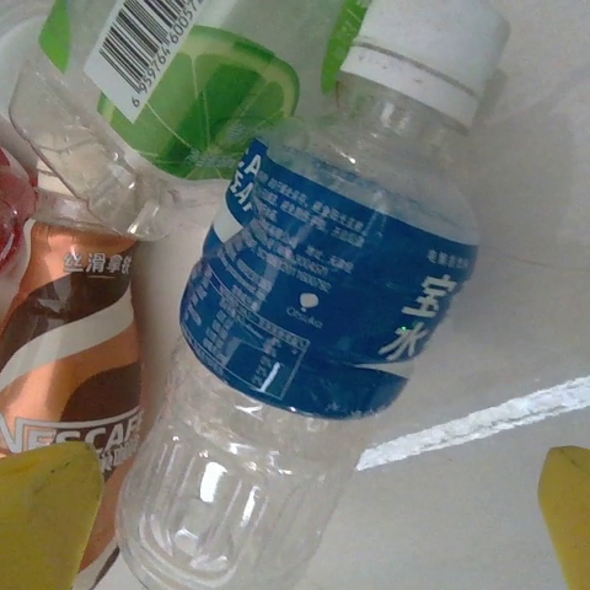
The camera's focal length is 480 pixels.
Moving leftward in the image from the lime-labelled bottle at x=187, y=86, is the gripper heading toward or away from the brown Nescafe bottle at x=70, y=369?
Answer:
toward
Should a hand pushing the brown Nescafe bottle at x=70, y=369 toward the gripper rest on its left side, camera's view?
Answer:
yes
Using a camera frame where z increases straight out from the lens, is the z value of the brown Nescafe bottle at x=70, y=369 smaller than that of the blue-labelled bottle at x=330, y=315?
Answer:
no
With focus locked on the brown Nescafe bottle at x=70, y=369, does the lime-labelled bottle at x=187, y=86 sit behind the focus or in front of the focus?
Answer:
in front of the focus
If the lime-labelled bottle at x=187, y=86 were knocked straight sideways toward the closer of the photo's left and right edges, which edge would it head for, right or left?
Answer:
left
